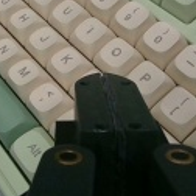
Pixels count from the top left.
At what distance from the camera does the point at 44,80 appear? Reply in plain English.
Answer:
The distance from the camera to the point at 44,80 is 15.7 cm.
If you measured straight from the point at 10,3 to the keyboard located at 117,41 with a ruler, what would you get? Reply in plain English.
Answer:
Going straight from the point at 10,3 to the keyboard located at 117,41 covers 6.7 cm.
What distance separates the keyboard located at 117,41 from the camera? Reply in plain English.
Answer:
The keyboard located at 117,41 sits 15.9 cm from the camera.
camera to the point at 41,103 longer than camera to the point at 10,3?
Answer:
No
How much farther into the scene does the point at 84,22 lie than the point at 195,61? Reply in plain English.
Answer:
Along the depth axis, the point at 84,22 lies beyond the point at 195,61 by 2.2 cm.
